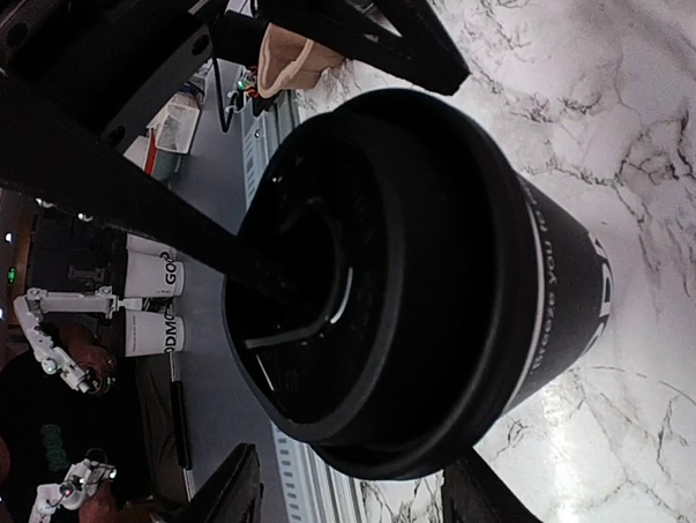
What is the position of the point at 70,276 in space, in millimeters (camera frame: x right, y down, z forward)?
(-2041, 111, 2446)

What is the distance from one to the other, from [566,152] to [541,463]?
14.0 centimetres

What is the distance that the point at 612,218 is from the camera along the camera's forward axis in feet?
0.449

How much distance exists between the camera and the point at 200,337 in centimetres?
54.9

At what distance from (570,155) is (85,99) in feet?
0.604

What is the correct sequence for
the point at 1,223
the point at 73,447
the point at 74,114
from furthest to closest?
the point at 1,223
the point at 73,447
the point at 74,114

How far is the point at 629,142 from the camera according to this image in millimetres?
131

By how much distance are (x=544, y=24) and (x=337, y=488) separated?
0.327 m

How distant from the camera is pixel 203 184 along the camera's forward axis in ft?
1.957

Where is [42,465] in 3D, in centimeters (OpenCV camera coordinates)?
(-74.7, 49.9, 68.1)

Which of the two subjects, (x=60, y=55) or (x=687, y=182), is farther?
(x=687, y=182)

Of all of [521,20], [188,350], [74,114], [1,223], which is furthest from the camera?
[1,223]

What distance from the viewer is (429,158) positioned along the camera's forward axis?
6.7 centimetres

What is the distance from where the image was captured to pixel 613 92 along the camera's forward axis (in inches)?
5.32

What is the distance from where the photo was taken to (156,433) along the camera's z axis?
0.838 meters

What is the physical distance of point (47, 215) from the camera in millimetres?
2697

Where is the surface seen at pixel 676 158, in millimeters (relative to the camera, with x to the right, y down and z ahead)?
(128, -40, 114)

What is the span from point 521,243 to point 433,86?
0.067 metres

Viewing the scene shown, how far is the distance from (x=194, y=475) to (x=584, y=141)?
0.692 metres

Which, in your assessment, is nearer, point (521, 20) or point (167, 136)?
point (521, 20)

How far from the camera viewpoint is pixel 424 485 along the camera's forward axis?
0.660 feet

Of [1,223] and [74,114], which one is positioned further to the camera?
[1,223]

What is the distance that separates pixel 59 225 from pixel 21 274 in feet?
2.123
